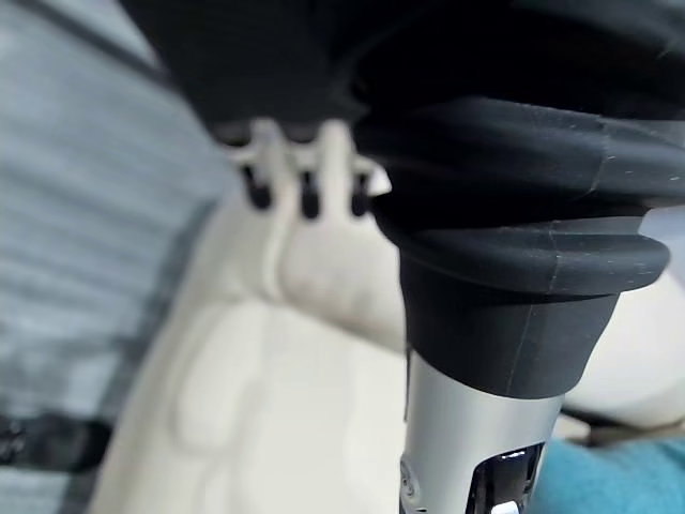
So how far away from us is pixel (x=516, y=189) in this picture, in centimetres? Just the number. 5.5
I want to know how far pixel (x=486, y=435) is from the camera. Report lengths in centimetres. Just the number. 8.2
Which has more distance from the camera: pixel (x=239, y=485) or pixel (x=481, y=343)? pixel (x=239, y=485)
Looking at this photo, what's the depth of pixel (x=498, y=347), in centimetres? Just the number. 7.2
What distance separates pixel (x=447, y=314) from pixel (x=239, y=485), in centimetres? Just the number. 23.1
